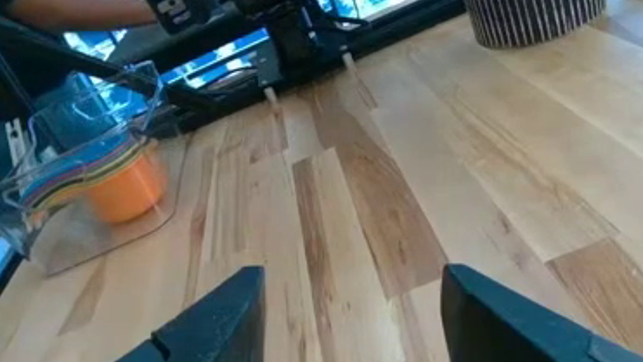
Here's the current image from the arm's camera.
Tell me if pixel (262, 9) is farther away than pixel (54, 252). Yes or no?
Yes
Tell me if pixel (501, 118) is farther away than pixel (318, 156). Yes or no?
No
need distance pixel (574, 40) to pixel (262, 9)
Report lengths in cm. Tell me briefly.
The distance is about 35.6 cm.
Distance of pixel (87, 276) from the lens? Report lengths in cm. Tell me briefly.
I'd estimate 50.9 cm.
